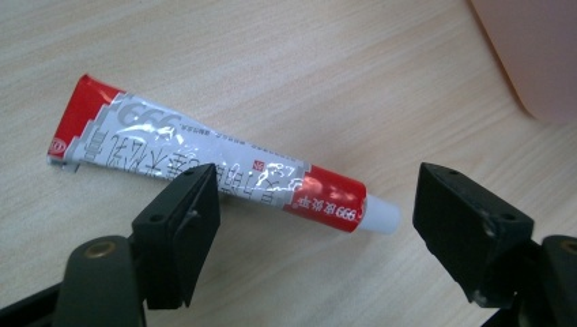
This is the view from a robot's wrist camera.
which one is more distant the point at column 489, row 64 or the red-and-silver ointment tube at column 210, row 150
the point at column 489, row 64
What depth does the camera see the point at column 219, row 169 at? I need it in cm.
10.8 cm
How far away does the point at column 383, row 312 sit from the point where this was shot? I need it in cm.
13.6 cm
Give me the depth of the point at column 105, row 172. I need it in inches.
4.3 in
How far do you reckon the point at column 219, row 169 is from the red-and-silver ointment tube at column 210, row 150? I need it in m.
0.008 m
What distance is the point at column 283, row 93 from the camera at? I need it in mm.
130 mm
